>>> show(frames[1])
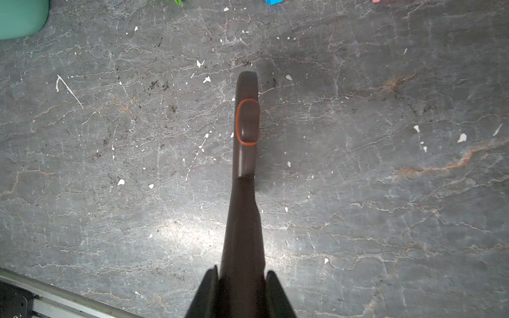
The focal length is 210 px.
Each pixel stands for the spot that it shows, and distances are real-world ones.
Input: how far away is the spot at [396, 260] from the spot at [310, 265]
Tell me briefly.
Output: Roughly 4.0 in in a straight line.
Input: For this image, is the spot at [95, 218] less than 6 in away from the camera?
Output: No.
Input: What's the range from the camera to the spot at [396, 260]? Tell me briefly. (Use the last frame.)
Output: 10.7 in or so.
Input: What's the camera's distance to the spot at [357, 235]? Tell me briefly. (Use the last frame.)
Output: Roughly 10.9 in.
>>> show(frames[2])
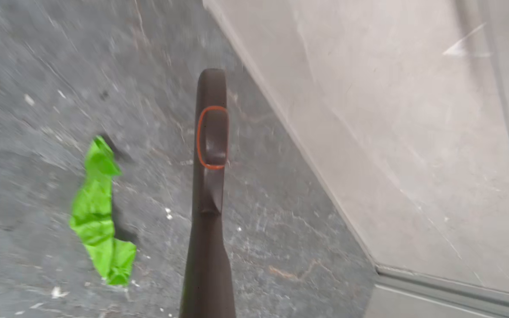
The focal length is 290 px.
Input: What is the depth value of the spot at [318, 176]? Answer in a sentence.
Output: It's roughly 20.0 in from the lens.
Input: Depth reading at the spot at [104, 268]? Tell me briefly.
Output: Somewhere near 9.4 in.
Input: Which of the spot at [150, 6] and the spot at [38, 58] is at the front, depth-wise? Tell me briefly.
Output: Looks like the spot at [38, 58].
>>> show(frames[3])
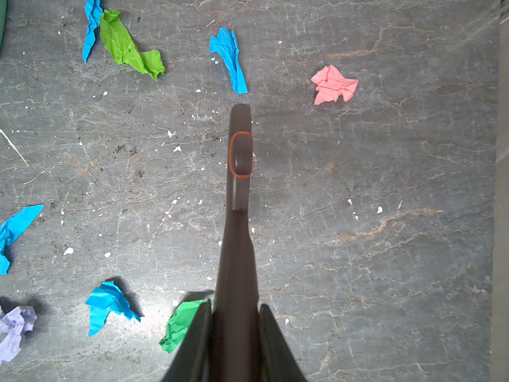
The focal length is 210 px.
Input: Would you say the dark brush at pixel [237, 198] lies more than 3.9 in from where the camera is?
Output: Yes.
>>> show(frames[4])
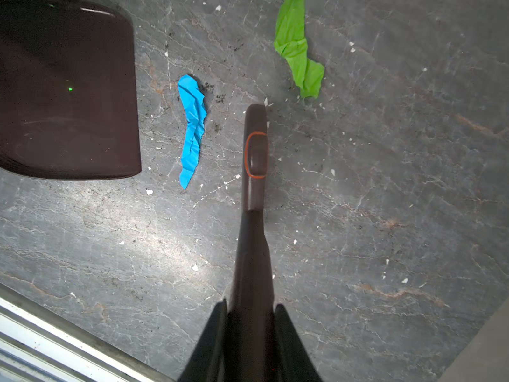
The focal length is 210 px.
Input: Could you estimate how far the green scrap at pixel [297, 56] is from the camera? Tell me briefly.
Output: Close to 9.7 in.
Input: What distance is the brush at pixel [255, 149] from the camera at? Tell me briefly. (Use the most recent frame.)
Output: Maybe 5.8 in.
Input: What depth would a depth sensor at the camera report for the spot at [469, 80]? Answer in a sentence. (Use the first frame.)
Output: I'd estimate 10.0 in.
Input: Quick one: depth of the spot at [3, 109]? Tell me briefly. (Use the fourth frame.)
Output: About 8.9 in from the camera.
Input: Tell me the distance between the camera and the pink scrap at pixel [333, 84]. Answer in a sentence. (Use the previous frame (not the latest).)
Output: The depth is 13.4 in.
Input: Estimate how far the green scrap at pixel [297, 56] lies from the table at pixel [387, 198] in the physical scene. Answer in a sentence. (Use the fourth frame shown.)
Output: The distance is about 8.7 in.
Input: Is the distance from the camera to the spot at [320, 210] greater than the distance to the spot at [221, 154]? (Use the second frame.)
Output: Yes.
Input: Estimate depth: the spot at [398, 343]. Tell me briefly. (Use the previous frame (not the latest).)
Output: About 12.8 in.
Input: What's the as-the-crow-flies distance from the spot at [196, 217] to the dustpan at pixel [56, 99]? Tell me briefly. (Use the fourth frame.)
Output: Around 7.9 in, point to point.
